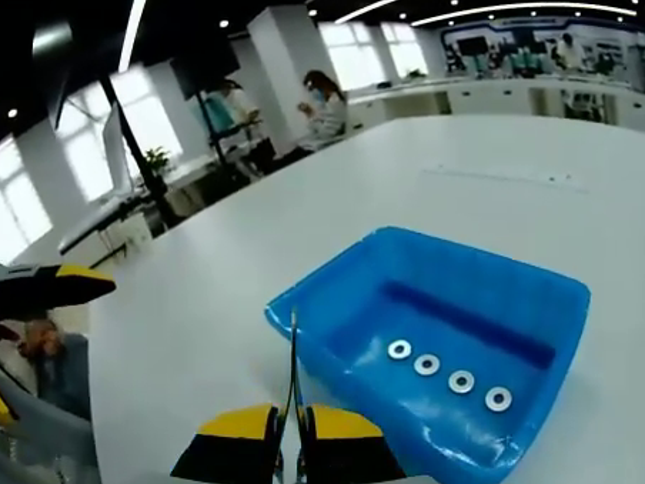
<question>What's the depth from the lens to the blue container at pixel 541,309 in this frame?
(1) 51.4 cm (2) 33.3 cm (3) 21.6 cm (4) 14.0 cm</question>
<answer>4</answer>
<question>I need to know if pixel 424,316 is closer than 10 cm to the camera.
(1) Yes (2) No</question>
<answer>2</answer>
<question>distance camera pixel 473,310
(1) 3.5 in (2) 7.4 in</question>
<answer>2</answer>
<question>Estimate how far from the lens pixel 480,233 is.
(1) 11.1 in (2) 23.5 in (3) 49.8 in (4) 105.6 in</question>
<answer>1</answer>
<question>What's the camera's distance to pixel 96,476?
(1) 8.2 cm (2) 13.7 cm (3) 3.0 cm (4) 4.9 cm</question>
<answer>2</answer>
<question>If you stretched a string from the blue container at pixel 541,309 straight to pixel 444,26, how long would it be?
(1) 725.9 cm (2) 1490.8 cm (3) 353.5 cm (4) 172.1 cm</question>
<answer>1</answer>
